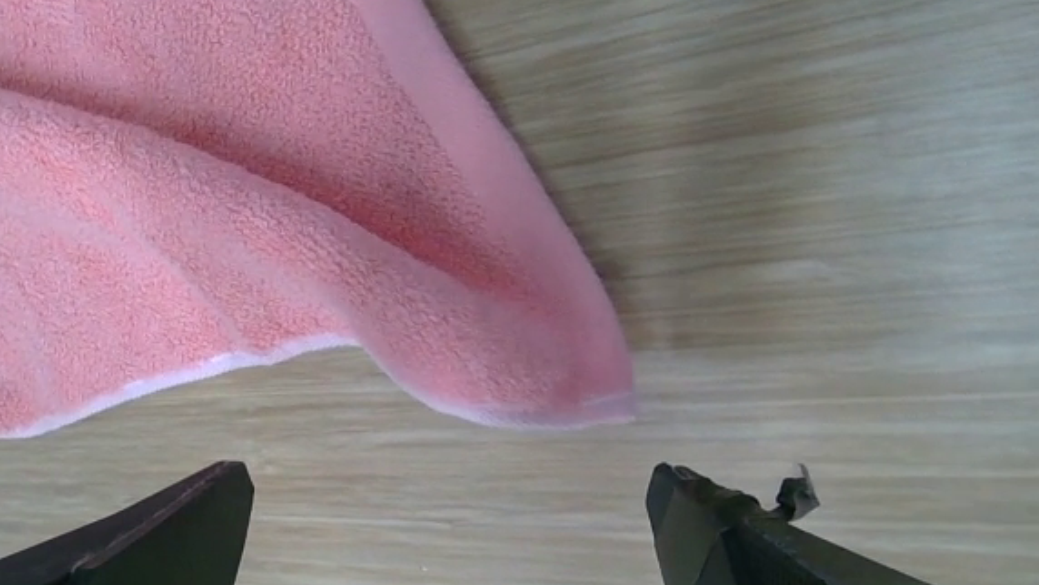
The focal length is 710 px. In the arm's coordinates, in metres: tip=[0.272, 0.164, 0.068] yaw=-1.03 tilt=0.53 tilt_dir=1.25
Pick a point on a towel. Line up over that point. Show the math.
Towel: pixel (164, 171)
Spot straight below the gripper: (489, 419)
Offset right in the picture ≈ -0.087 m
Offset up in the picture ≈ 0.053 m
Picture right, in the arm's axes = (cos(yaw), sin(yaw)) = (cos(-1.03), sin(-1.03)) = (0.515, -0.857)
Picture up, in the arm's axes = (-sin(yaw), cos(yaw)) = (0.857, 0.515)
Move = offset right × picture right + offset up × picture up = -0.087 × (0.515, -0.857) + 0.053 × (0.857, 0.515) = (0.001, 0.102) m
Target = tip + move = (0.272, 0.164) + (0.001, 0.102) = (0.273, 0.266) m
Length of the move = √(0.001² + 0.102²) = 0.102 m
Lined up before the move (within 0.02 m)? 0.102 ≥ 0.02, so no
